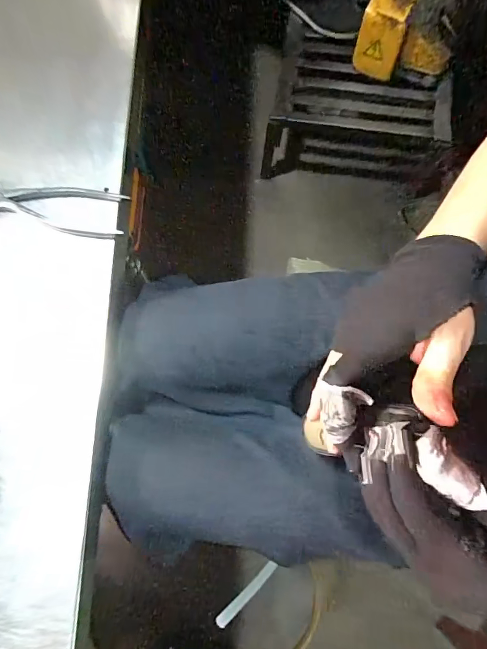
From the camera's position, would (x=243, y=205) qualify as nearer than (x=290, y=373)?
No

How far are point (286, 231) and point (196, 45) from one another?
0.584 metres

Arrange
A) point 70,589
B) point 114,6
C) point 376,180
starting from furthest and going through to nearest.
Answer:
point 376,180 > point 114,6 > point 70,589

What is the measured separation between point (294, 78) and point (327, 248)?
1.664ft

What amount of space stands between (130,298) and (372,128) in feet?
2.968

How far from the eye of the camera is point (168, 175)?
3.926 ft

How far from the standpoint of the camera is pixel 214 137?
1184 millimetres

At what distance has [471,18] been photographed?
3.214ft

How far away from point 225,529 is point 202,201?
1.072 metres

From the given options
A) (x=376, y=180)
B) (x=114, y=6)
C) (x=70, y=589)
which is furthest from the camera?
(x=376, y=180)

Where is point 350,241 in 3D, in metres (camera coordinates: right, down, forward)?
(0.353, -0.275, 1.296)

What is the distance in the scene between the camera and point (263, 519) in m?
0.387

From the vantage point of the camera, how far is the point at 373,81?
1014 millimetres

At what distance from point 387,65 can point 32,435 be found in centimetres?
113.1

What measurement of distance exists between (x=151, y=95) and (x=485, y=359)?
1.117 meters

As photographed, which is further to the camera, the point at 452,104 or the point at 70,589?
the point at 452,104

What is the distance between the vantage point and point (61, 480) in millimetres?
366

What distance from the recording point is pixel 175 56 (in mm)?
1067

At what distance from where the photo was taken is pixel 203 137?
117.3cm

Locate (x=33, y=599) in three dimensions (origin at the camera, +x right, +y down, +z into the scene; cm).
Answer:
(-18.8, 24.6, 32.9)

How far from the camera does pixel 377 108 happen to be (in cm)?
102.2

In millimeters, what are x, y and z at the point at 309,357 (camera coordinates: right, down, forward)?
(74, 38, 431)
